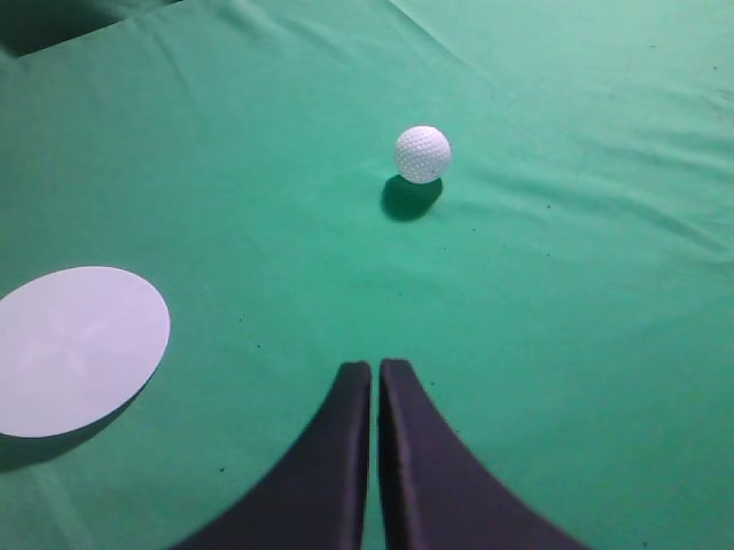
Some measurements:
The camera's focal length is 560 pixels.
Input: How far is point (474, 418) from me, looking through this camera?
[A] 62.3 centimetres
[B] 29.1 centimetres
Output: B
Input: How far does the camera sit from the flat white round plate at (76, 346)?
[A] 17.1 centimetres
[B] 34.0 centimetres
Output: B
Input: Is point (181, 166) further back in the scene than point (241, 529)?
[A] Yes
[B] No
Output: A
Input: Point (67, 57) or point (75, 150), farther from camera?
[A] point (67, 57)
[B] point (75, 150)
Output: A
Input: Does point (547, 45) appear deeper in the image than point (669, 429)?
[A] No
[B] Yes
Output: B
